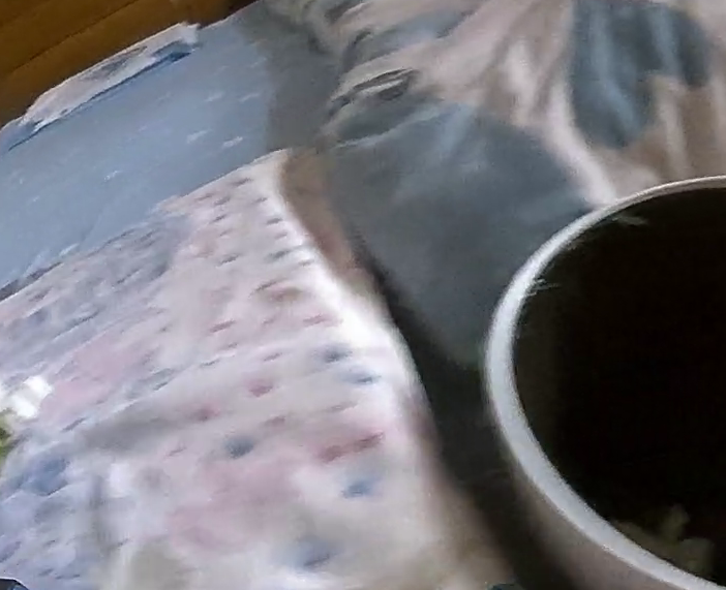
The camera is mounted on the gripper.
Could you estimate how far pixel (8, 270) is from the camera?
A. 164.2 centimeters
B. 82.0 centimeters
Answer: B.
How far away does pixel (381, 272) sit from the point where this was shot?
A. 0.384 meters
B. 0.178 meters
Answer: A.
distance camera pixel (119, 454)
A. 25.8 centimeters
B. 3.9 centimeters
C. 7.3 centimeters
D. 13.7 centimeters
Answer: A.
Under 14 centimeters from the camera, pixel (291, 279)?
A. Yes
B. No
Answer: B.
